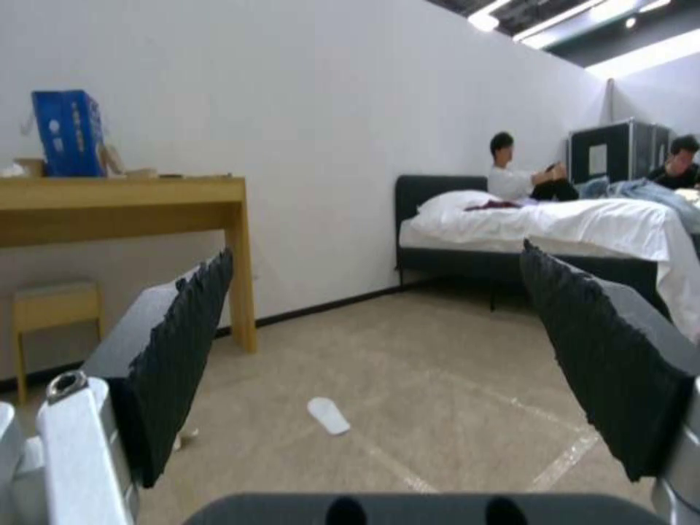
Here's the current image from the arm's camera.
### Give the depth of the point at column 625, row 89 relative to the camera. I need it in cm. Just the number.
578.2

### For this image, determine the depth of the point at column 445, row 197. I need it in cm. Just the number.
320.7

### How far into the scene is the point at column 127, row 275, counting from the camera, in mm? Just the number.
2172

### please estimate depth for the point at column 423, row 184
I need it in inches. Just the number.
135.2

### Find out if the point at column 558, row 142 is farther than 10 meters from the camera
no

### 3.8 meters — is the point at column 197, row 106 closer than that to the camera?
yes

